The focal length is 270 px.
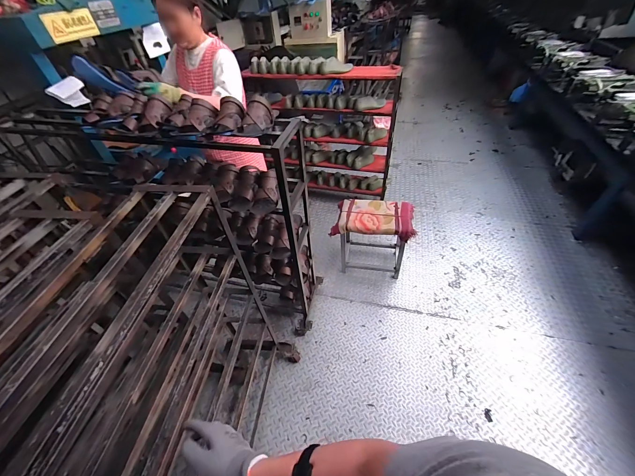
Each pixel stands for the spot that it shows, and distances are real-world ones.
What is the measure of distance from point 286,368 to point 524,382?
1.294 m

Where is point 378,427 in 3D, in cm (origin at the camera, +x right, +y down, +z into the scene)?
(29.6, 92.3, 130.3)

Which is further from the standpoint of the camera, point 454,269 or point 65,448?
point 454,269

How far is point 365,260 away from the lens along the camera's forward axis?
2.039 metres

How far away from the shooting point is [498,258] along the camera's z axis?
201.2 centimetres

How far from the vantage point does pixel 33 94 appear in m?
1.521

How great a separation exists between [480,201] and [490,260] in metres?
0.663

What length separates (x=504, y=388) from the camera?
1426mm

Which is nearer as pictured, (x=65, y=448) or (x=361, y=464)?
(x=361, y=464)

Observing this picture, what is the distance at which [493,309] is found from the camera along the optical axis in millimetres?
1726

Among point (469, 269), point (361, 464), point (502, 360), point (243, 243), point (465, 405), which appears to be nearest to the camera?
point (361, 464)

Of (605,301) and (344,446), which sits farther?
(605,301)

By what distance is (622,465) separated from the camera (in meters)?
1.185

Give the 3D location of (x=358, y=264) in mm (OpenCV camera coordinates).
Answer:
(310, 198, 1999)

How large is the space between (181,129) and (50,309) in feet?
2.118

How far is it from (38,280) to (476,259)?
2.293 meters

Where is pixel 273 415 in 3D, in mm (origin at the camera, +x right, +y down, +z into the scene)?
(-222, 900, 1355)

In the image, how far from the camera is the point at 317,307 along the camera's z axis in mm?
1754

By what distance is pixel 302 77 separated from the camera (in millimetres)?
1874

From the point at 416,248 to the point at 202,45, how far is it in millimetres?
1842

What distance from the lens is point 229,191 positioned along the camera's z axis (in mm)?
1060

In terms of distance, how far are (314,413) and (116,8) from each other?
2298mm

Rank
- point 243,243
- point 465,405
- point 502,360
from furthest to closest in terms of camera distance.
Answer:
point 502,360, point 465,405, point 243,243
